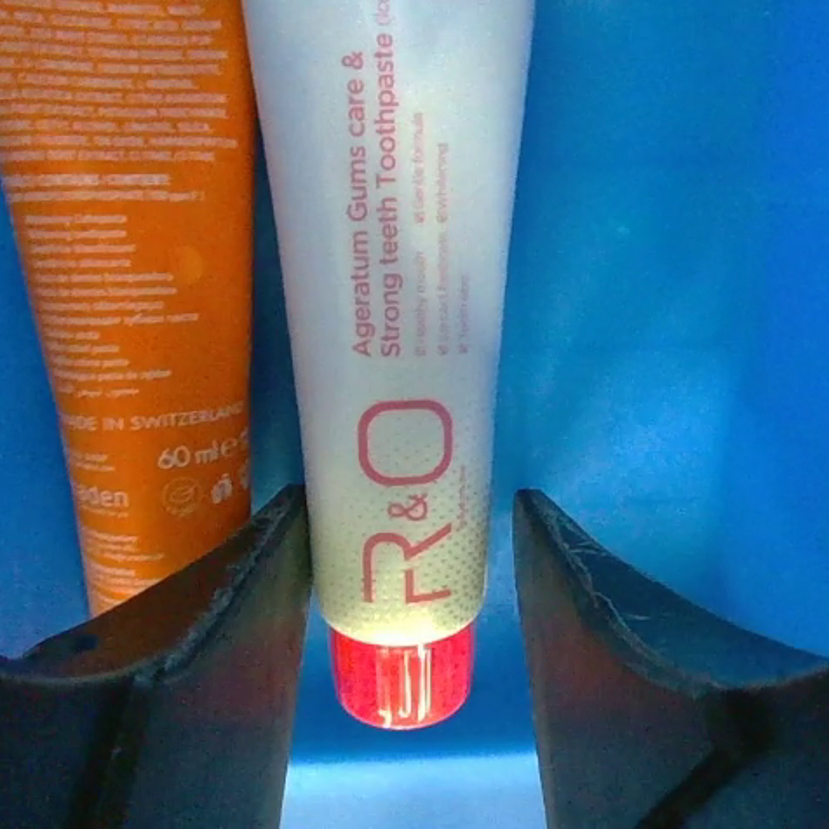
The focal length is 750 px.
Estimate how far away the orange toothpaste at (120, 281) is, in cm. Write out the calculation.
True size ≈ 3.5 cm
Opposite edges: (31, 302), (252, 252)
Size in pixels = √((252 − 31)² + (302 − 252)²) = 227 px
Depth = focal length × true size ÷ size in pixels = 750 × 3.5 ÷ 227 = 11.6 cm
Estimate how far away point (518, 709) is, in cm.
17.6
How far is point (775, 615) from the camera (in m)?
0.137
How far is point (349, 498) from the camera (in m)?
0.124
